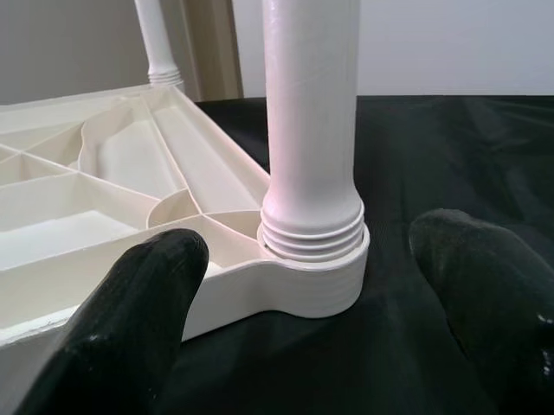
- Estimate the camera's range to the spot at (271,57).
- Somewhere near 119 millimeters.
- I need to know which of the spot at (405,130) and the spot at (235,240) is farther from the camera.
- The spot at (405,130) is further away.
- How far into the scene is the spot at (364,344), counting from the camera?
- The camera is 147 millimeters from the spot at (364,344).
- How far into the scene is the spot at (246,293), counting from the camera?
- About 152 millimeters from the camera.
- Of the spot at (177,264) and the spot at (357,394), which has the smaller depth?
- The nearer one is the spot at (177,264).
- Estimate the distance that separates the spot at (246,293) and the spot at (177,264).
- It comes to 76 millimeters.
